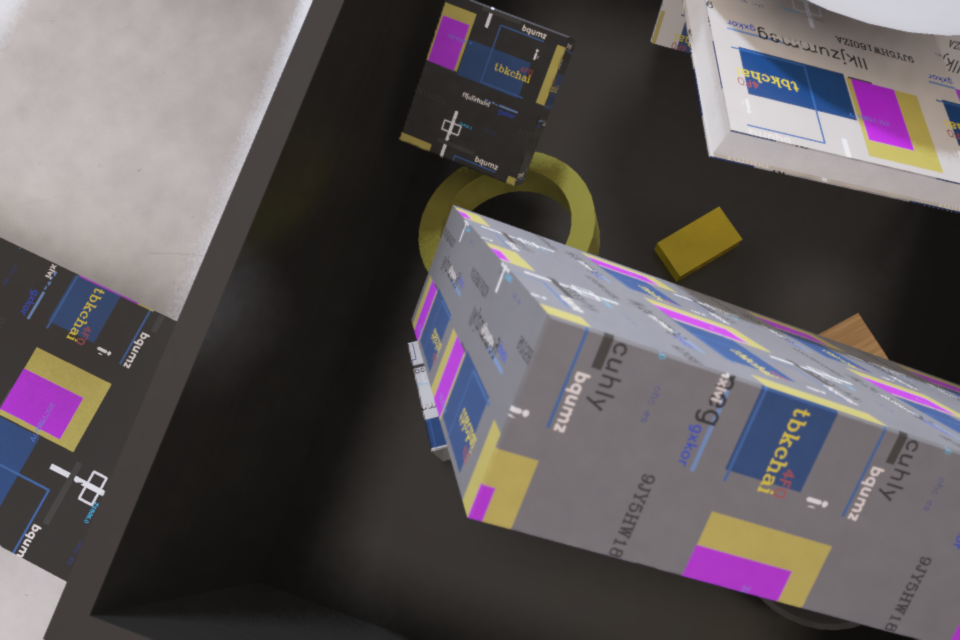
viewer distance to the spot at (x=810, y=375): 28 cm
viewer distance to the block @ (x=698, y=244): 56 cm
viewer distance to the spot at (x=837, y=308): 56 cm
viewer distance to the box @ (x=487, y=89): 48 cm
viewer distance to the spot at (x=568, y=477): 22 cm
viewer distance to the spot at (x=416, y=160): 60 cm
